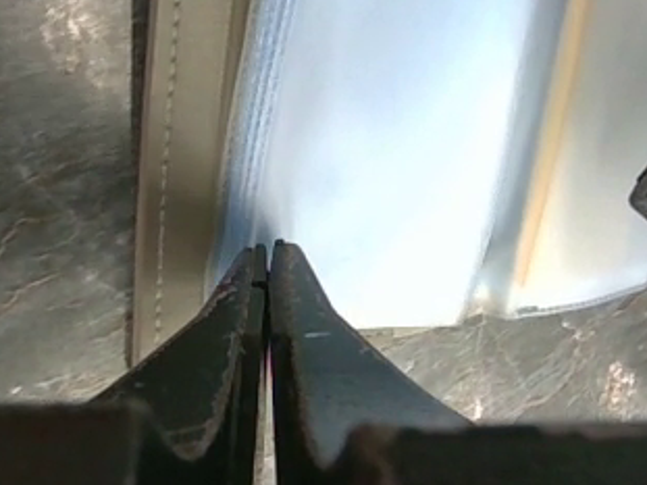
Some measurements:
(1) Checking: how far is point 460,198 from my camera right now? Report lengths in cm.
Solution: 17.1
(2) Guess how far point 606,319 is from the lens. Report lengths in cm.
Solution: 23.4
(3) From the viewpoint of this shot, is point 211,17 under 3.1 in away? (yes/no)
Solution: No.
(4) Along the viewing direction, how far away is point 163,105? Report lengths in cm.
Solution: 13.2
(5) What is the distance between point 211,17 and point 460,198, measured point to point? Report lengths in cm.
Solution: 6.8
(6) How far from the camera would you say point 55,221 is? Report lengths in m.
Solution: 0.132
